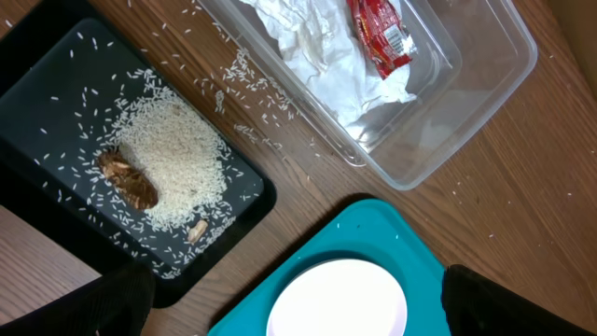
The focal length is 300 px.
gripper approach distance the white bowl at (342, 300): 8.2 in
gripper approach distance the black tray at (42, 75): 8.6 in
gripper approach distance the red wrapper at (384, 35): 10.8 in
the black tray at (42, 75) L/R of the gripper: left
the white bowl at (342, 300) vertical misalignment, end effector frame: 10.0 in down
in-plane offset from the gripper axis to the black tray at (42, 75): 9.5 in left; 1.1 in up
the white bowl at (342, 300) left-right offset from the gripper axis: 2.2 in right
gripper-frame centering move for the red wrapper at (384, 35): 3.4 in right; 2.3 in up
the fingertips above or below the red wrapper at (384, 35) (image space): below
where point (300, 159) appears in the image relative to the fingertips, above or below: above
